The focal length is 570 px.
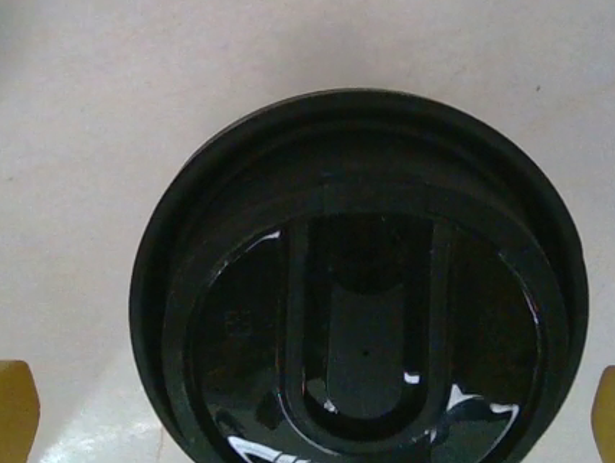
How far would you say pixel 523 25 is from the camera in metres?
0.20

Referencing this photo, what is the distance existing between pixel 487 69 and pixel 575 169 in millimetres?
51

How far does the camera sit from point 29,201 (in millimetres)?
218

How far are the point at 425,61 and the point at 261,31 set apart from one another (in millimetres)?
60

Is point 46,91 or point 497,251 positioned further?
point 46,91

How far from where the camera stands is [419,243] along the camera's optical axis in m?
0.09

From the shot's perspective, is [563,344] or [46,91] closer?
[563,344]

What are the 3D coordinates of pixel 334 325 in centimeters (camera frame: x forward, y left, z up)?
(9.6, -0.5, -1.5)

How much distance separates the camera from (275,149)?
0.10 m

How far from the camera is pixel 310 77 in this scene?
202mm

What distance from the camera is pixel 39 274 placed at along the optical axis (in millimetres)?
227

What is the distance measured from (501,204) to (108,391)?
0.20 metres

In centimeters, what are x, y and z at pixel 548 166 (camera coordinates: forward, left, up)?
(21.0, -9.0, 2.4)

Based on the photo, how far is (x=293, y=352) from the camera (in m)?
0.10

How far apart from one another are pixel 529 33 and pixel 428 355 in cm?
14.7

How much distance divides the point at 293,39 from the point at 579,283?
133 millimetres

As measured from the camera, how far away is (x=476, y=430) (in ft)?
0.35

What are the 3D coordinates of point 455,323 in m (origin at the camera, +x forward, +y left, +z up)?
(0.097, -0.025, -0.015)

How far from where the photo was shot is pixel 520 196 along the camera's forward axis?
0.10 metres
